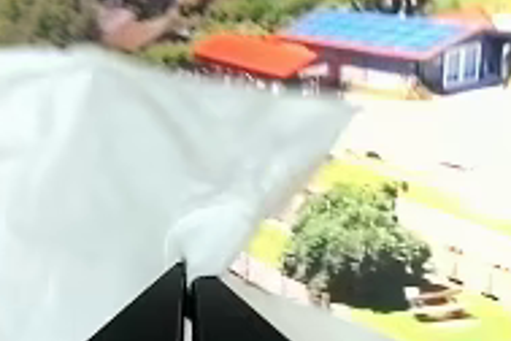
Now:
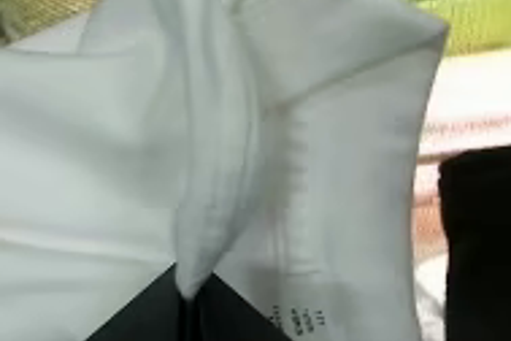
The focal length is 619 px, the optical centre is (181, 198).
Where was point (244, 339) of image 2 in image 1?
on the gripper
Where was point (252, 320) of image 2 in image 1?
on the gripper
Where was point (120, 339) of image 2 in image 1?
on the gripper
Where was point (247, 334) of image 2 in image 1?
on the gripper
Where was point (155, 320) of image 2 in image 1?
on the gripper
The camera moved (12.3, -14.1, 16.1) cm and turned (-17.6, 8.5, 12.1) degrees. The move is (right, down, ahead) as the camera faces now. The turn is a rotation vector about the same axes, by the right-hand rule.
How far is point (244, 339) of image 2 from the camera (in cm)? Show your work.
Same point in image 1: it moves with the camera, so can't triangulate
Depth by eye ~ 14.5 cm
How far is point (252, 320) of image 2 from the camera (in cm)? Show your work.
Same point in image 1: it moves with the camera, so can't triangulate
Depth by eye ~ 15.6 cm
